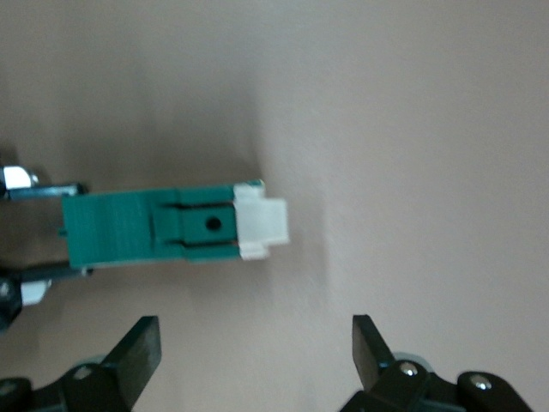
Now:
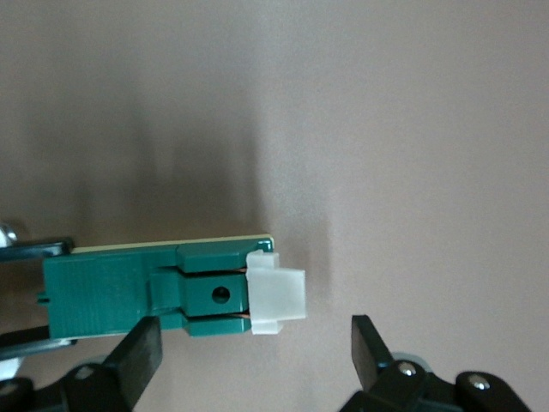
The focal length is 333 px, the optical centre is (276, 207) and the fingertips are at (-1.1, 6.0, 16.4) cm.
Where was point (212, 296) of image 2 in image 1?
[206, 225]
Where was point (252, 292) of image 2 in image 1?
[240, 219]
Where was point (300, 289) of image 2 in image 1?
[282, 216]
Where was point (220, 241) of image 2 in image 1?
[215, 184]
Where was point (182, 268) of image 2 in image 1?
[179, 202]
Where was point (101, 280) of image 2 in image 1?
[111, 216]
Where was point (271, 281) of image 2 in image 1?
[257, 210]
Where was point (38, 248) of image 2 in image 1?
[57, 189]
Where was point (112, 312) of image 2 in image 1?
[121, 243]
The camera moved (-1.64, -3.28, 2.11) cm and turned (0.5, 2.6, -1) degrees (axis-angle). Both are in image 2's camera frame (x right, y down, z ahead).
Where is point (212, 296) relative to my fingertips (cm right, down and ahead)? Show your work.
Same point in image 1: (206, 225)
Lens distortion: small
Corrected for the turn = (206, 225) rotated by (-0.5, -2.6, 1) degrees = (190, 227)
Disparity in y = 227 - 296 = -69 px
Pixels from centre = 227 - 207 = 20 px
Depth = (focal length * move down - pixels from centre * move ahead) / disparity = (333 * (-3.28) - 20 * 2.11) / (-69) = (-1092.24 - 42.2) / (-69) = -1134.44 / (-69) = 16.4 cm
Right of the camera = (x - centre x) * depth / focal length = (212 - 276) * 16.4 / 333 = -3.2 cm
Down from the camera = (y - centre y) * depth / focal length = (296 - 207) * 16.4 / 333 = 4.4 cm
From the fingertips = (right, down, depth) - fingertips = (-3.2, 4.4, 16.4) - (-1.1, 6.0, 16.4) = (-2.1, -1.6, 0.0) cm
If I closed now, would that point be between the fingertips? maybe
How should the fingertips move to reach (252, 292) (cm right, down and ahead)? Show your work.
Same point in image 1: (240, 219)
Lens distortion: small
Corrected for the turn = (240, 219) rotated by (-0.5, -2.6, 1) degrees = (224, 221)
Disparity in y = 221 - 292 = -71 px
Pixels from centre = 221 - 207 = 14 px
Depth = (focal length * move down - pixels from centre * move ahead) / disparity = (333 * (-3.28) - 14 * 2.11) / (-71) = (-1092.24 - 29.54) / (-71) = -1121.78 / (-71) = 15.8 cm
Right of the camera = (x - centre x) * depth / focal length = (252 - 276) * 15.8 / 333 = -1.1 cm
Down from the camera = (y - centre y) * depth / focal length = (292 - 207) * 15.8 / 333 = 4.0 cm
From the fingertips = (right, down, depth) - fingertips = (-1.1, 4.0, 15.8) - (-1.1, 6.0, 16.4) = (0.0, -2.0, -0.6) cm
If I closed now, would that point be between the fingertips? no
